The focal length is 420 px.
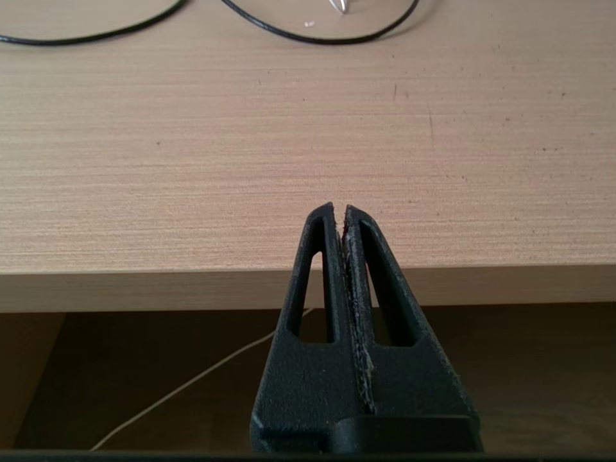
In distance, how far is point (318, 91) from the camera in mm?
320

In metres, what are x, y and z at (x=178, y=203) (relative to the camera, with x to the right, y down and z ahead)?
(-0.075, -0.016, 0.238)

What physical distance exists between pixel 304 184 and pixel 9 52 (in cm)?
30.6

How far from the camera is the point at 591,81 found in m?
0.339

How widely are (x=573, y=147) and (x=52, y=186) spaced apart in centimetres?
33.4

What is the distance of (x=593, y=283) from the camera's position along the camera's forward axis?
225 millimetres

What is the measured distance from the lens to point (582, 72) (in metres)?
0.351

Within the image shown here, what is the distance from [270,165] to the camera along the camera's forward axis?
0.853 feet

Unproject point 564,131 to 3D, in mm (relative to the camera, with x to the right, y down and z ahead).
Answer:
(179, -70, 290)

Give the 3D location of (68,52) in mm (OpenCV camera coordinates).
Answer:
(-209, -156, 356)

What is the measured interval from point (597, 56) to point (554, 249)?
26.0 cm

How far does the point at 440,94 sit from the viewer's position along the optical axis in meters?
0.320

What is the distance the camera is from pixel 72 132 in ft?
0.925

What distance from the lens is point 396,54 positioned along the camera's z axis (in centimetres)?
36.4

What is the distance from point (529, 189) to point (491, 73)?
14.5cm

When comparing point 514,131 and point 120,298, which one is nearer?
point 120,298

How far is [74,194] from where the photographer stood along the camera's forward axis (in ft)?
0.793

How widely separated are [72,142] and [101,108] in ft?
0.134

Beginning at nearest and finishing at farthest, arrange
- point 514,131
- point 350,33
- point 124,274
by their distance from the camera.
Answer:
1. point 124,274
2. point 514,131
3. point 350,33

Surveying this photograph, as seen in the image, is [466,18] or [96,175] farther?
[466,18]

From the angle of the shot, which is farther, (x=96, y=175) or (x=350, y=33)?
(x=350, y=33)

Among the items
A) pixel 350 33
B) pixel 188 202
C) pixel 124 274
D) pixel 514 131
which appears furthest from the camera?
pixel 350 33
